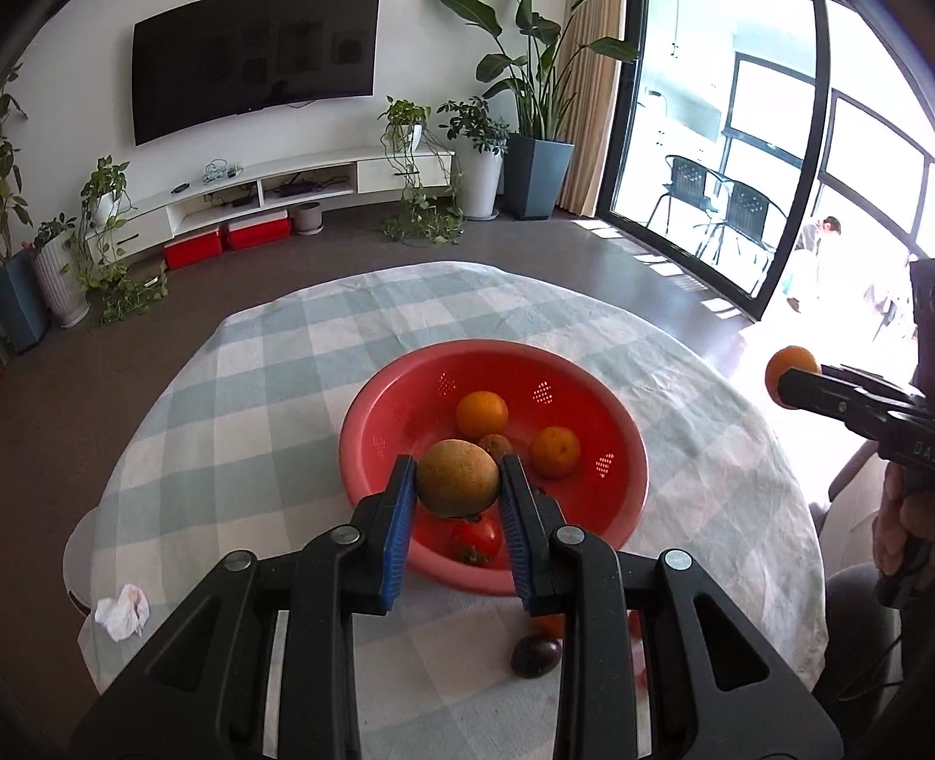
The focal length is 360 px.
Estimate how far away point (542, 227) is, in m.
2.095
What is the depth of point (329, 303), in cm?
42.0
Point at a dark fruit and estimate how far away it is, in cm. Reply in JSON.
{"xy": [537, 653], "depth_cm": 14.9}
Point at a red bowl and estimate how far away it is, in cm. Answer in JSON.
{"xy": [404, 410], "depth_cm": 26.7}
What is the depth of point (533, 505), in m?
0.092
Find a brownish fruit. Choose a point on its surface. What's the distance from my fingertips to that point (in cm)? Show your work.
Where the fingertips would meet: at (455, 468), depth ≈ 13.1 cm
Brownish fruit: at (456, 476), depth ≈ 10.6 cm
Forward = object depth - fingertip depth = 10.6 - 13.1 = -2.5 cm
Right of the fingertips ≈ 0.0 cm
Down from the fingertips ≈ -0.4 cm
Straight-line distance = sqrt(forward^2 + right^2 + down^2) = sqrt((-2.5)^2 + 0.0^2 + (-0.4)^2) = 2.5 cm
